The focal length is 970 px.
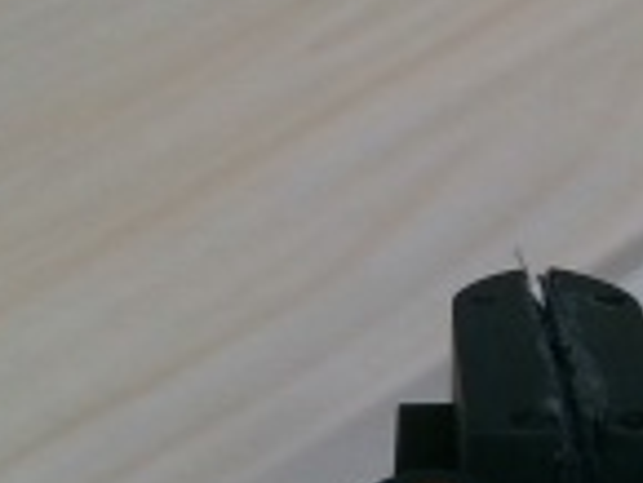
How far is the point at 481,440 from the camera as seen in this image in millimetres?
81

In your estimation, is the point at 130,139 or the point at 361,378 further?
the point at 130,139

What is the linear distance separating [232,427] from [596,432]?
0.383 feet

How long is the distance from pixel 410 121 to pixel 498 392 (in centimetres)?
14.4

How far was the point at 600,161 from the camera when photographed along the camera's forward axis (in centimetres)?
21.2

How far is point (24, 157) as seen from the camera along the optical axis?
0.231 metres

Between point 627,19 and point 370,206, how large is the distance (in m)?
0.084

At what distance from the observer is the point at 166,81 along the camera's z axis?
0.239m

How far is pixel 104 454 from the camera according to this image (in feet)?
0.617

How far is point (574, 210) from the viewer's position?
0.674 feet

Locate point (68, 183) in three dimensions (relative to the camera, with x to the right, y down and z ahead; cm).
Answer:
(-5.5, -1.3, 22.5)

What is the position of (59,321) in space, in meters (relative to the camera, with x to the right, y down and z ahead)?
(-0.053, 0.017, 0.206)

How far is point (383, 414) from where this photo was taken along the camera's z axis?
18.4 cm

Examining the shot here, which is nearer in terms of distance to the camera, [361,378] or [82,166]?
[361,378]

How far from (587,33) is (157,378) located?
0.131 m

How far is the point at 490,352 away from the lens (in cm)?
9.4

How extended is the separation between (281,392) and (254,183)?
0.052 metres

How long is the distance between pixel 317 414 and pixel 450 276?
0.132ft

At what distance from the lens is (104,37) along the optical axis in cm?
25.0

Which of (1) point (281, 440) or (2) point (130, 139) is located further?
(2) point (130, 139)

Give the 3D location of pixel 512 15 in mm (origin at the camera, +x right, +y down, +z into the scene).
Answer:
(48, -56, 240)
